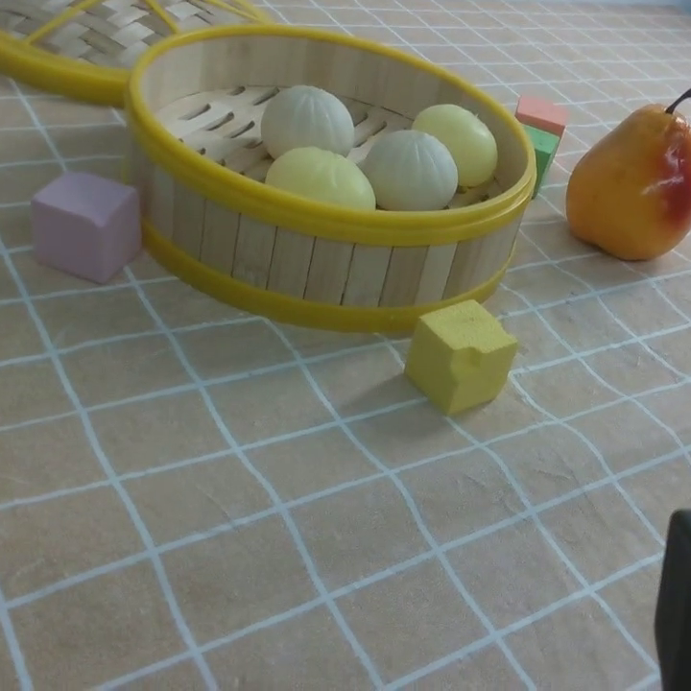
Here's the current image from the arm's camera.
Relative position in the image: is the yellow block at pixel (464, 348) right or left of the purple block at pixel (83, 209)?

right

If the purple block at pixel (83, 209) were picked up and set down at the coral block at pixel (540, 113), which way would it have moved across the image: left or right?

right

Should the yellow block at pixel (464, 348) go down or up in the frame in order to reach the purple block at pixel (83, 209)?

up

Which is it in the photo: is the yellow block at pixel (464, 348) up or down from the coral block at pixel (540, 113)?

down

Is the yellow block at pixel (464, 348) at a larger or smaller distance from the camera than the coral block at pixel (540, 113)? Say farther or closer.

closer

